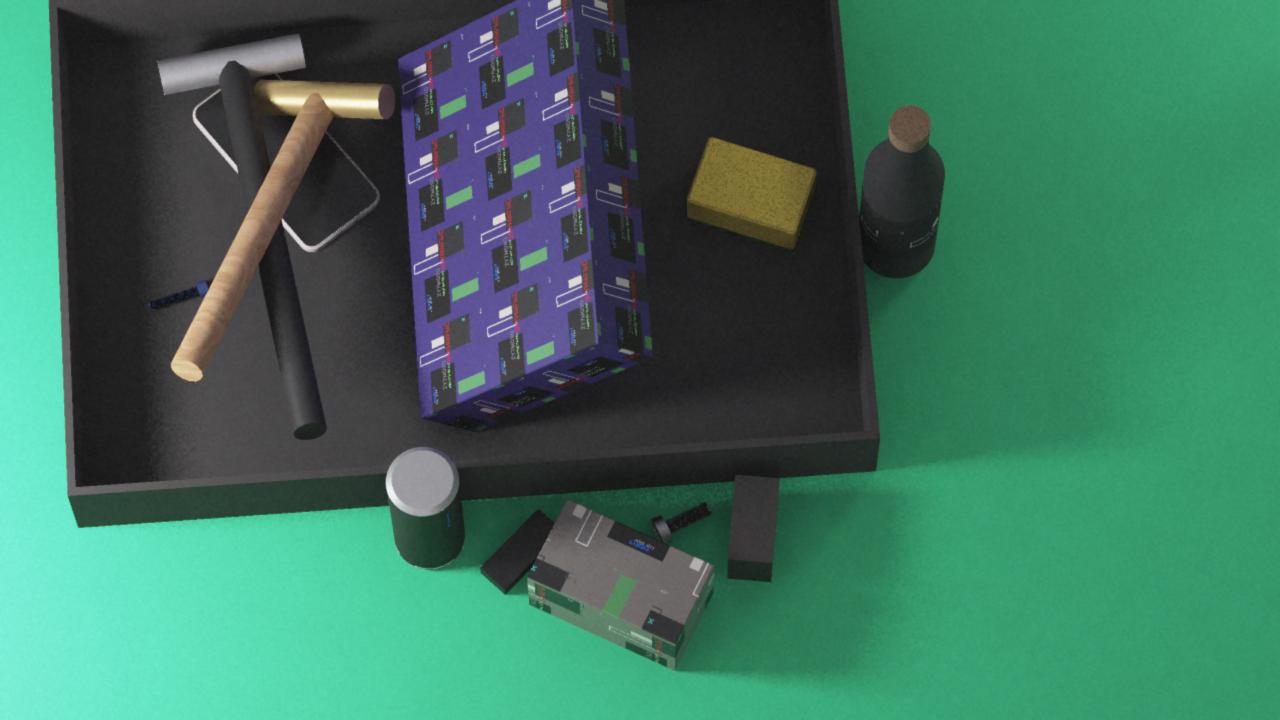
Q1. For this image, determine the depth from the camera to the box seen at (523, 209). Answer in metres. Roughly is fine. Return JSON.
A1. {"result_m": 3.8}

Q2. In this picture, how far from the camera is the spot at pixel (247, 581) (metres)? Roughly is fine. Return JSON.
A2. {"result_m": 3.9}

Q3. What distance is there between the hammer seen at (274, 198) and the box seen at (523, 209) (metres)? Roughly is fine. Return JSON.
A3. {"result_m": 0.2}

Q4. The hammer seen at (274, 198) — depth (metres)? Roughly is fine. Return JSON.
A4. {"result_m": 3.9}

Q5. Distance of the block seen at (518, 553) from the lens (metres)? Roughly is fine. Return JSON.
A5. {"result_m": 3.9}

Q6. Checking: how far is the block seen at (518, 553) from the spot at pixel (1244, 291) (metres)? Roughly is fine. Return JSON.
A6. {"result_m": 0.6}

